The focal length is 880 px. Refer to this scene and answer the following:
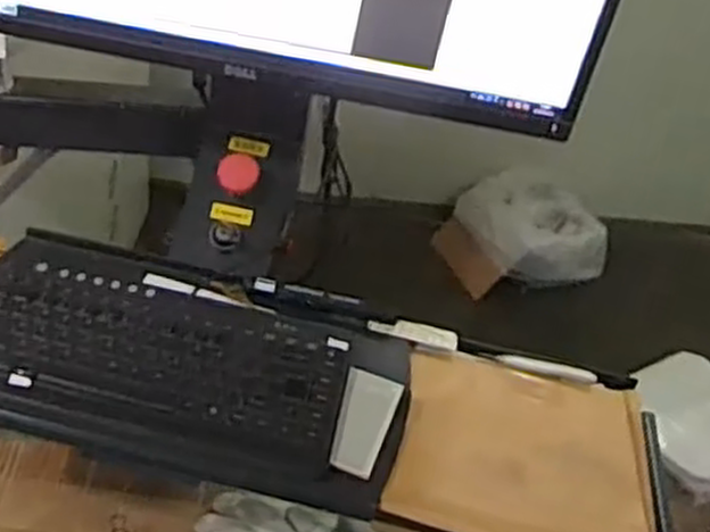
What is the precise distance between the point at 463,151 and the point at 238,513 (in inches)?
62.70

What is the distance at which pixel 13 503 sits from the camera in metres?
0.788

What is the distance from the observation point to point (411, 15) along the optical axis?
28.19 inches

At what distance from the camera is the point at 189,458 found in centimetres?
66.0

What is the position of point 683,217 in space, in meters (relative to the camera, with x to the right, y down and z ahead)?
(0.811, -0.115, 2.343)

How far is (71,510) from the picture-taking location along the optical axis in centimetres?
79.3

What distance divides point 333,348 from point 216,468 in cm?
14.8

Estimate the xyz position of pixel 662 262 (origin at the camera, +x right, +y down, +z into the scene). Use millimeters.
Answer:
(779, -4, 2386)

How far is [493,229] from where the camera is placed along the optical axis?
216.2 centimetres

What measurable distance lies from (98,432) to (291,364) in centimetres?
16.4

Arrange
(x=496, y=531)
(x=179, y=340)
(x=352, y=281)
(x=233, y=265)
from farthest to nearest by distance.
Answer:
(x=352, y=281) > (x=233, y=265) > (x=179, y=340) > (x=496, y=531)

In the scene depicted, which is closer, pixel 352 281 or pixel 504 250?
pixel 504 250

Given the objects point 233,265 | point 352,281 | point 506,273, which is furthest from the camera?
point 352,281

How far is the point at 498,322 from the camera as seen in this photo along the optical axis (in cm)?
213.0

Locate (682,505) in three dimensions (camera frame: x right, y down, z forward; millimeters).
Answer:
(548, 408, 1554)

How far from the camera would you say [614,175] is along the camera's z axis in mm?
2331

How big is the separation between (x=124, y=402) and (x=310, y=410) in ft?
0.476

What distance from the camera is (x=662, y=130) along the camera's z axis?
2.299m

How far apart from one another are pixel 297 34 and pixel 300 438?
1.075 ft

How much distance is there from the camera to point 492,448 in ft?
2.352

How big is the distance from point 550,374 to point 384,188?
4.935 ft

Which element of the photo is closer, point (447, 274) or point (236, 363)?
point (236, 363)

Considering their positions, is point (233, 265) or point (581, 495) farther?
point (233, 265)
